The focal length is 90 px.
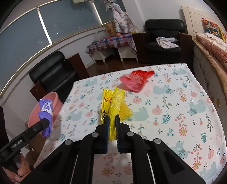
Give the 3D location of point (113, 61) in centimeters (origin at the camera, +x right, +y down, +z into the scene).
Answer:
(0.7, -78.0, 186.3)

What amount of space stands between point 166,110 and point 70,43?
2147 mm

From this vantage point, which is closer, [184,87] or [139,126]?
[139,126]

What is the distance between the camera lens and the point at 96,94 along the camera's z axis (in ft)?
0.981

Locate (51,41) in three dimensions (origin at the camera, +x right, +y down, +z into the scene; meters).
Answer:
(-1.279, -1.134, 1.201)

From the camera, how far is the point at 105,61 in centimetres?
201.8

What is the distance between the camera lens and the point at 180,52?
761 millimetres

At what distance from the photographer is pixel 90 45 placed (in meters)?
1.830

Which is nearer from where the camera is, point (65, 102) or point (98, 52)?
point (65, 102)

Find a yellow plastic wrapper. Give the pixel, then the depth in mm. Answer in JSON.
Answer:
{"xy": [115, 102], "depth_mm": 138}

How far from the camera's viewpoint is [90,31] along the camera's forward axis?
1771 millimetres

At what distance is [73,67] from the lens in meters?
1.144

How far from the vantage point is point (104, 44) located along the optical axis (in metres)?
1.568

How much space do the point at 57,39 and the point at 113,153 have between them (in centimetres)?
210.7

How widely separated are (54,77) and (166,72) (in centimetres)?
161.3

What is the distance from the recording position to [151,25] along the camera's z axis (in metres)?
1.122

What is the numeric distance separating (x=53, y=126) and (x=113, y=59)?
6.438 ft

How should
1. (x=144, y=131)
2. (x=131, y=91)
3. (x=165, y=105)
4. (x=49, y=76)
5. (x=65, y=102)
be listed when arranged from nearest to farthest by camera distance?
(x=144, y=131) < (x=165, y=105) < (x=131, y=91) < (x=65, y=102) < (x=49, y=76)
